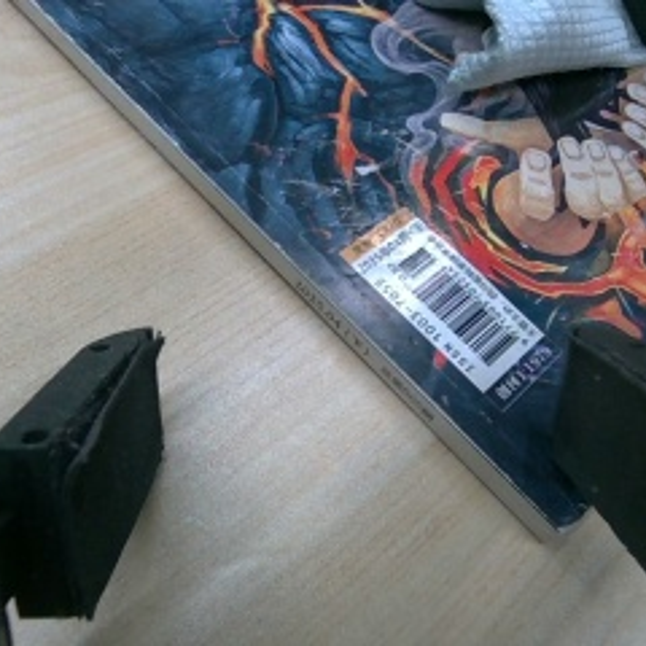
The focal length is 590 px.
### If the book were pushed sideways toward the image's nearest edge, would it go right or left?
right

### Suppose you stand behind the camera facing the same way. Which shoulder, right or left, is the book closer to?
right

